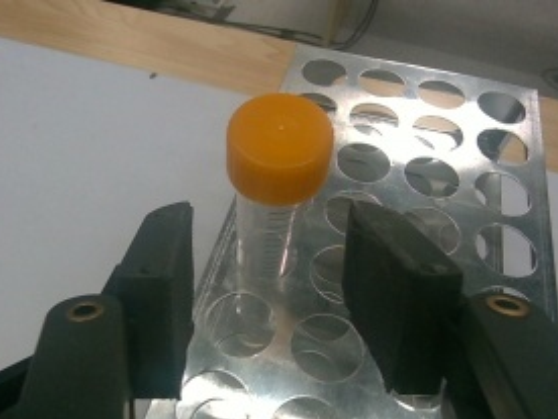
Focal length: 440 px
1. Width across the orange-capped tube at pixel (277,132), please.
0.7 in
